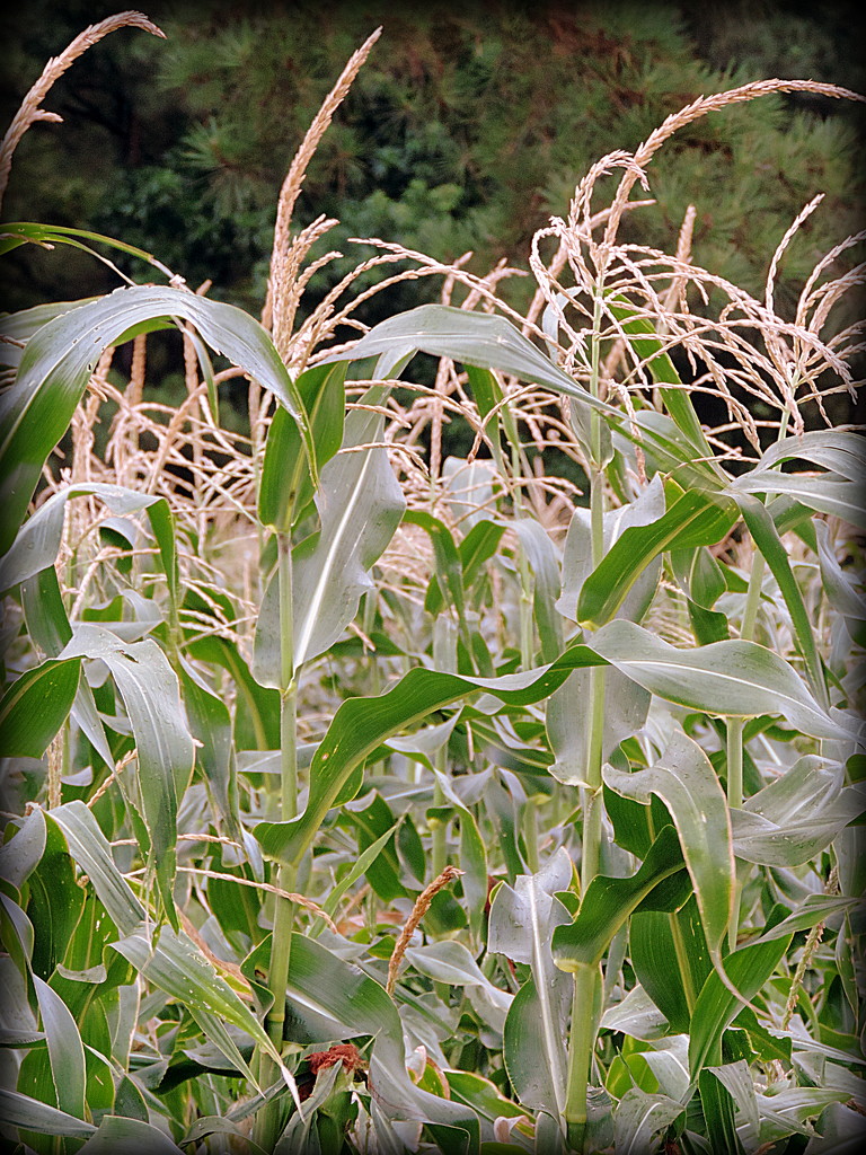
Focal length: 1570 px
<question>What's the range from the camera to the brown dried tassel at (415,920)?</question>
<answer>1765mm</answer>
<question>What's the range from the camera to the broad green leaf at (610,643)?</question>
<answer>1644mm</answer>
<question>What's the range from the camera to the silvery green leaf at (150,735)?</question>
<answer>1585mm</answer>
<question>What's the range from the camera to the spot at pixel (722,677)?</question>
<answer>1624mm</answer>
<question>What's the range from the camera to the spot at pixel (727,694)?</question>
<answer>1606mm</answer>
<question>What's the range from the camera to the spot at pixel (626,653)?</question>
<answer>1637mm</answer>
